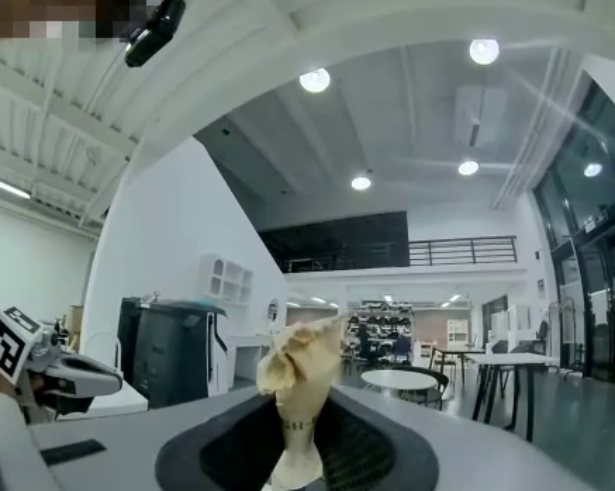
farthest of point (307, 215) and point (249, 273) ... point (307, 215)
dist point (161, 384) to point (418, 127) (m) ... 6.90
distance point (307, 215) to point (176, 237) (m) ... 5.80
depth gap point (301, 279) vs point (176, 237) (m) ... 4.50
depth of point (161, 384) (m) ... 1.09
